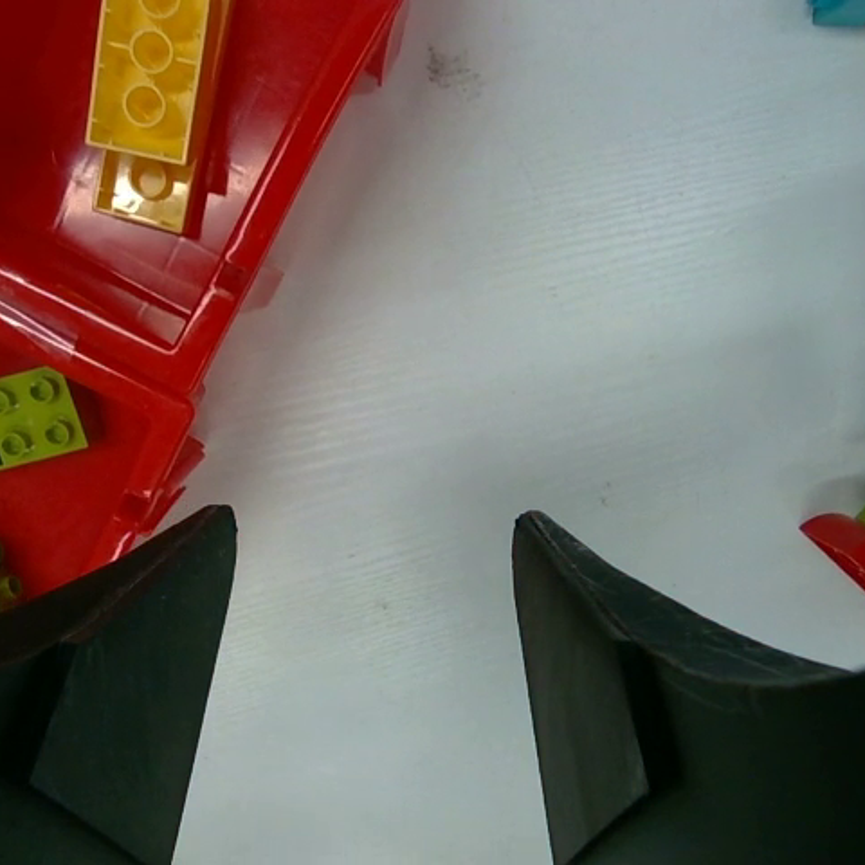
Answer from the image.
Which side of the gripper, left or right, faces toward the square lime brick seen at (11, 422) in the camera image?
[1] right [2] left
2
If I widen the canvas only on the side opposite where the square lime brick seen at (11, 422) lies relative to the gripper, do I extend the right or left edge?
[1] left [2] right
2
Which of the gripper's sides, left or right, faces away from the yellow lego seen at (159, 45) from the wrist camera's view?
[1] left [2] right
2
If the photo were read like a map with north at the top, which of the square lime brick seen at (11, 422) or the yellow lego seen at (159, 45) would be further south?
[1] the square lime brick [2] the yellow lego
1
